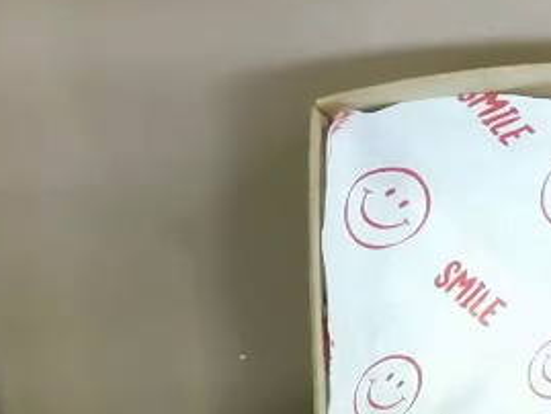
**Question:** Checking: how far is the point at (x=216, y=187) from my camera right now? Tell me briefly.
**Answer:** Roughly 14.9 centimeters from the viewpoint.

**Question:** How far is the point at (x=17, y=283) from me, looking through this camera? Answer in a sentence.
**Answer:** It's roughly 15.0 centimeters from the lens.

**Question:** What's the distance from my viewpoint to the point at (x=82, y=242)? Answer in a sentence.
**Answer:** It's about 14.9 centimeters away.

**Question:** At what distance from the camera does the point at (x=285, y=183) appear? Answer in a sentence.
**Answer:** It's 15.0 centimeters away.

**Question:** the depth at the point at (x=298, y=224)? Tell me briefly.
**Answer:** Approximately 15.2 centimeters.

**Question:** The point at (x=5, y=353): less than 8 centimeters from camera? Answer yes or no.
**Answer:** no

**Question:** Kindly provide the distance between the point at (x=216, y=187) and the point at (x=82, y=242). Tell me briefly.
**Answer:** Approximately 3.0 centimeters.

